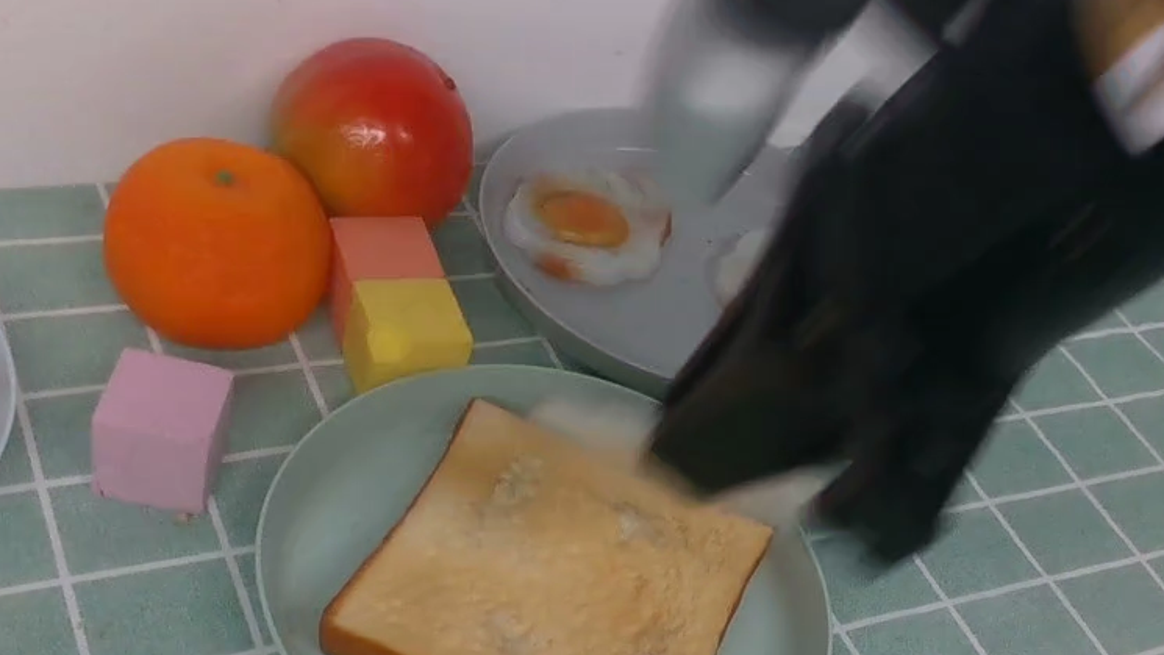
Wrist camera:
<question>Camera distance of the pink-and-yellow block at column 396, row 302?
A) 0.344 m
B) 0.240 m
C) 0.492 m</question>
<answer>C</answer>
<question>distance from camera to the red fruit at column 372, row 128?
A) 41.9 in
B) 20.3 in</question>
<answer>B</answer>
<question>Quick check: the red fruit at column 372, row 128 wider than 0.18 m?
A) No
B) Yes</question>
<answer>A</answer>
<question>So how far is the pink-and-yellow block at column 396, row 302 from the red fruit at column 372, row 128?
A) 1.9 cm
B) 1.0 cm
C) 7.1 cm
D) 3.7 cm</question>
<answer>C</answer>
